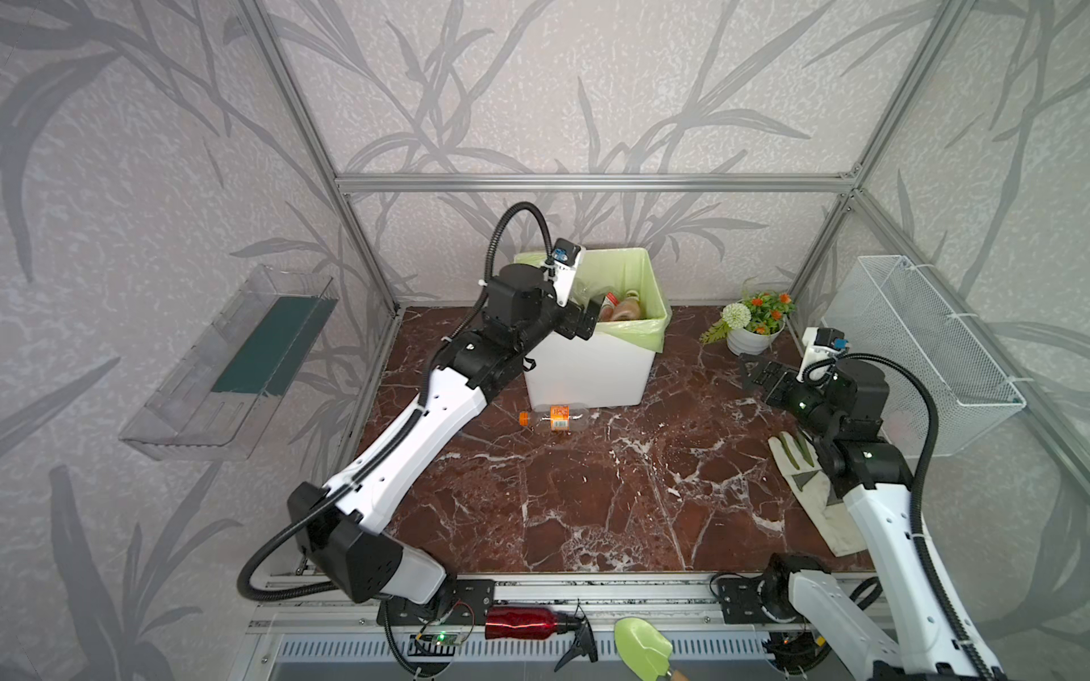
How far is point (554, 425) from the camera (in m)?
0.940
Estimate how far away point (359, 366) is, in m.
1.121
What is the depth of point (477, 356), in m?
0.507
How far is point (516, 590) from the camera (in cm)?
77.8
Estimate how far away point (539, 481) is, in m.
0.899
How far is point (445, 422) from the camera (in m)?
0.472
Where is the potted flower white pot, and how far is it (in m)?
(739, 323), 1.002 m
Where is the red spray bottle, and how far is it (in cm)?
(502, 622), 68.9 cm
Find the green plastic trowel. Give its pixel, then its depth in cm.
(633, 636), 71.5 cm
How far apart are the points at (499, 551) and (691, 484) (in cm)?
41.9
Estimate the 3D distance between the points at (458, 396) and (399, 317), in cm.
85.8
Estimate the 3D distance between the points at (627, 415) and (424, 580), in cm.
55.9
